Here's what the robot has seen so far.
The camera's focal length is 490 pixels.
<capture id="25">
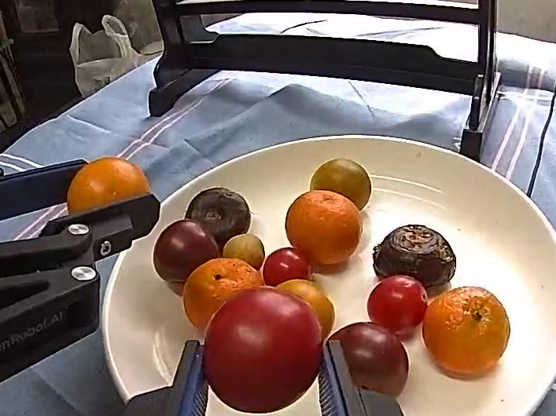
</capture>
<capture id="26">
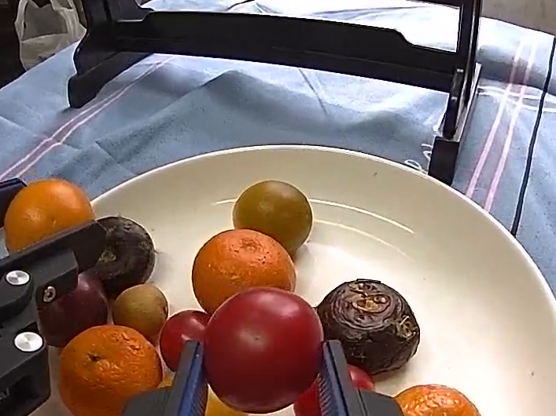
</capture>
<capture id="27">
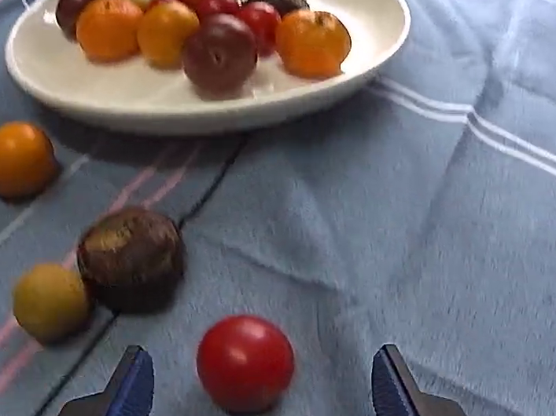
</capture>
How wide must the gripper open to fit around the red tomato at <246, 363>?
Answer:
I'd estimate 2.9 cm.
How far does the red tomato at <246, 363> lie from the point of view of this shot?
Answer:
It's roughly 13.5 cm from the lens.
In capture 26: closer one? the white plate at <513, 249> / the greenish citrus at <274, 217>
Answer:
Pretty sure it's the white plate.
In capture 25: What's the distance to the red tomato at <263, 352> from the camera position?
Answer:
Maybe 10.8 cm.
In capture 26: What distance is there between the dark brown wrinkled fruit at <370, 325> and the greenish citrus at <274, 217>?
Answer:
7.4 cm or so.
